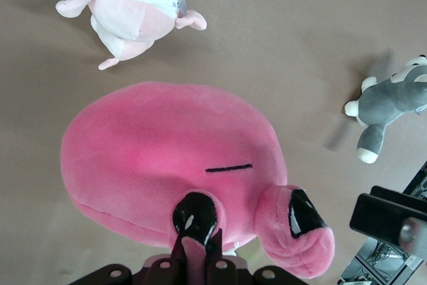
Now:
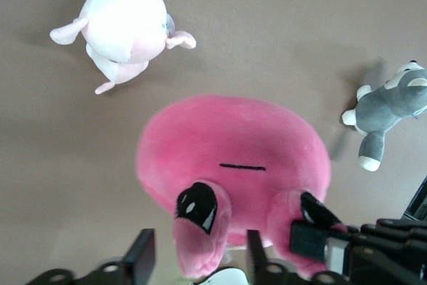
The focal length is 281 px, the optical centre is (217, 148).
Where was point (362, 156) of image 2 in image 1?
[360, 148]
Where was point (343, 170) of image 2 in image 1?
[340, 160]
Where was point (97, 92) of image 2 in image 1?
[100, 67]
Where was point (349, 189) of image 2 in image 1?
[344, 178]
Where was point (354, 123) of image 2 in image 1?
[356, 114]
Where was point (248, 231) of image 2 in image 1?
moved
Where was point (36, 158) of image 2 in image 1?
[36, 132]
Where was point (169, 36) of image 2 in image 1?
[179, 16]
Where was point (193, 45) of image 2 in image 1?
[204, 27]
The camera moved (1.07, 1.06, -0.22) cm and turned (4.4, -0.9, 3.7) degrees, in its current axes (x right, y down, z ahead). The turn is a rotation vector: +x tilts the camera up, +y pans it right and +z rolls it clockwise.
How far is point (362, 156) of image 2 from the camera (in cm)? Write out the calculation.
Match in image 1: (360, 148)
Lens distortion: small
Without the rotation = (360, 148) rotated by (-4.4, 0.9, -3.7) degrees = (366, 160)
Disparity in x = 366 − 362 = 4 px, too small to triangulate
Depth by eye ≈ 70.6 cm
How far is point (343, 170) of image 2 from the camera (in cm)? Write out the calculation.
Match in image 1: (340, 160)
Lens distortion: small
Without the rotation = (340, 160) rotated by (-4.4, 0.9, -3.7) degrees = (347, 174)
Disparity in x = 347 − 343 = 4 px, too small to triangulate
Depth by eye ≈ 81.4 cm
